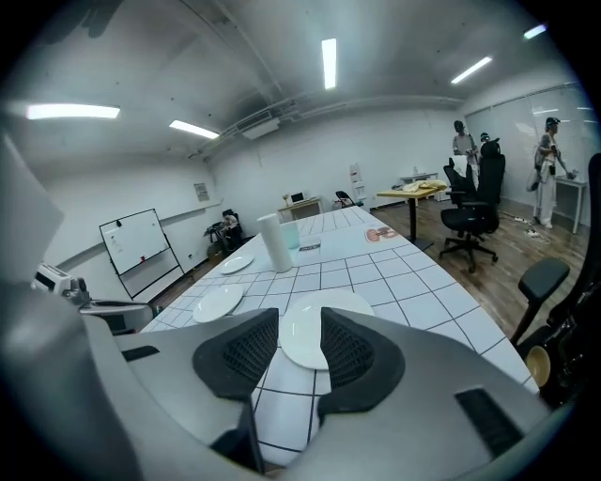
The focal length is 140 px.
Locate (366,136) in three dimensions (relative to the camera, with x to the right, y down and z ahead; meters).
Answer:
(1.779, -2.587, 3.010)

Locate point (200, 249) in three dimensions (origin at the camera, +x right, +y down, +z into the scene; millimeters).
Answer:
(-2645, 346, 3411)

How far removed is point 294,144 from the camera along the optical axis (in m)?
3.457

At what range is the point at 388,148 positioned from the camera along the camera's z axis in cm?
297.7

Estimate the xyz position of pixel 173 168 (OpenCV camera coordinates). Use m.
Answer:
(-3.217, -1.760, 2.748)

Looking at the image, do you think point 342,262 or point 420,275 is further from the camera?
point 342,262

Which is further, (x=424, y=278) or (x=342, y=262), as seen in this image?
(x=342, y=262)

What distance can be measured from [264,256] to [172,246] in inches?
135.44

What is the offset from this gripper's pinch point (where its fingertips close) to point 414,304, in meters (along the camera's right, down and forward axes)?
(0.198, 0.059, 0.074)

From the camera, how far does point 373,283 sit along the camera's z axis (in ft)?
0.868

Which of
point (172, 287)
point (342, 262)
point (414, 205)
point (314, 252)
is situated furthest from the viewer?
point (172, 287)

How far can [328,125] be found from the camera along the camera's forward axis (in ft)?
10.246

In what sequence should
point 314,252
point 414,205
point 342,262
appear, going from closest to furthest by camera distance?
1. point 342,262
2. point 314,252
3. point 414,205

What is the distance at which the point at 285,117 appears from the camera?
2.841 m

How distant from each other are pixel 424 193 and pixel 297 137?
3466mm

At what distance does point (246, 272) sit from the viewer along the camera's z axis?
48.5 centimetres

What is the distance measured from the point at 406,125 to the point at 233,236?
18.401 ft

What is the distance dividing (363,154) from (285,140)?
84.46 inches

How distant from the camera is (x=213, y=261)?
11.214ft

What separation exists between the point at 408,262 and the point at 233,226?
3.996 metres

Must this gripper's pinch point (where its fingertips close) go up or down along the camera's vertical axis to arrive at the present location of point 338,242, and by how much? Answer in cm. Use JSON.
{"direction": "up", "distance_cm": 3.0}

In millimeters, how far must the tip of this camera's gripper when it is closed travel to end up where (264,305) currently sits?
225

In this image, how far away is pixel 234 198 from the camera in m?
4.266

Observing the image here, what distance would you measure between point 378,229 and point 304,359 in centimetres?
50.4

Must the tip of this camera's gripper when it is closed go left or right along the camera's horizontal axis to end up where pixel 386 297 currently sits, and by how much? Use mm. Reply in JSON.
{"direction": "right", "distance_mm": 166}

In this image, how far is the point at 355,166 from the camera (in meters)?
3.237

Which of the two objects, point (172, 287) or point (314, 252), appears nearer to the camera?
point (314, 252)
